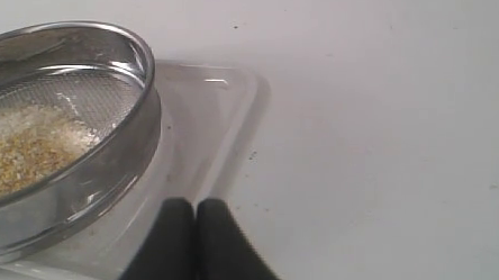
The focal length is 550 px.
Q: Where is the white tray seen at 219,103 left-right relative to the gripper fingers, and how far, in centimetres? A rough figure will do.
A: right: 3 cm
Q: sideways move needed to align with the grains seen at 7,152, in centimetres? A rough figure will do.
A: left: 12 cm
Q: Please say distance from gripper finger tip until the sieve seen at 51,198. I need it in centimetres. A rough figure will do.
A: roughly 21 cm
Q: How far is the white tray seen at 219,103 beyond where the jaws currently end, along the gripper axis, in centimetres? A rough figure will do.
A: roughly 28 cm
